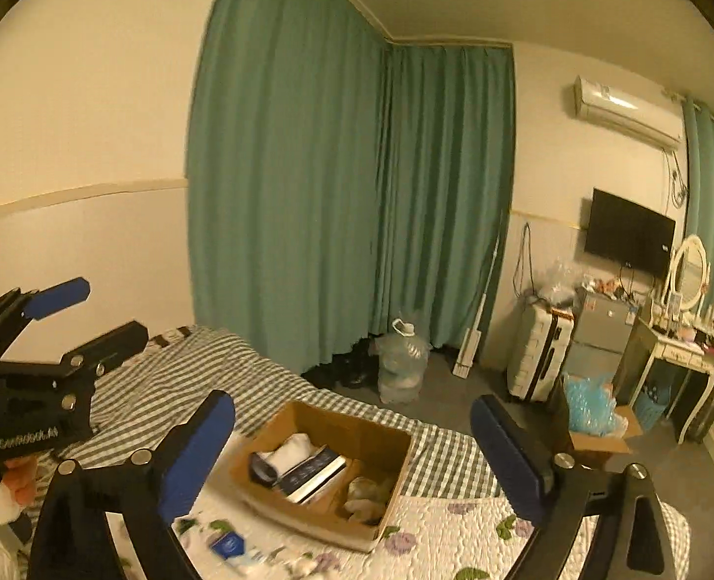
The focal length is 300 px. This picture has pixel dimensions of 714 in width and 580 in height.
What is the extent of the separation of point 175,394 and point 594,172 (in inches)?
92.95

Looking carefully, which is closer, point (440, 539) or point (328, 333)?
point (440, 539)

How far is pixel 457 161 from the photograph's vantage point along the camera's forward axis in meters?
1.887

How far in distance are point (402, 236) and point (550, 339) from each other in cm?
123.8

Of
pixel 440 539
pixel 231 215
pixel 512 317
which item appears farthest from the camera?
pixel 512 317

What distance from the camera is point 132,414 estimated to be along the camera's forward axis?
1.451ft

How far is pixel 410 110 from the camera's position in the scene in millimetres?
1912

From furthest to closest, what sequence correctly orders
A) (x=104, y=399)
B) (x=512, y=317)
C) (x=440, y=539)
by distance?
(x=512, y=317) → (x=104, y=399) → (x=440, y=539)

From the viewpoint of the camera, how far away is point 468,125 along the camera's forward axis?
178.6 centimetres

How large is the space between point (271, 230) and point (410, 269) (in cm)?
122.7

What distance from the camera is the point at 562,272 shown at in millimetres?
1577

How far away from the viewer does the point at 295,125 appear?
1.198 metres

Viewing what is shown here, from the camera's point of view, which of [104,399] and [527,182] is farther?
[527,182]

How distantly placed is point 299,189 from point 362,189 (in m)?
0.627

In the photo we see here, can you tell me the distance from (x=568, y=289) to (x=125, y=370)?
202.2cm

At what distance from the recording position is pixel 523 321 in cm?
171.2

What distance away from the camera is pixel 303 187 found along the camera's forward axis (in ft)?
4.473

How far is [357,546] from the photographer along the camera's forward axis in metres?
0.303

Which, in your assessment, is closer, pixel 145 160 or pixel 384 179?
pixel 145 160

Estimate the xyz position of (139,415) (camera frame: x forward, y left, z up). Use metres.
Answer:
(0.448, 0.429, -0.240)

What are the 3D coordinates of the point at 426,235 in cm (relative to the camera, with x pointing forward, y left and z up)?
(212.5, -49.5, 39.1)

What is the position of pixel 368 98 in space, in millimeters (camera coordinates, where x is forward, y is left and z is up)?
(1682, -74, 1237)

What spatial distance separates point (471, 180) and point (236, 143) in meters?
1.560
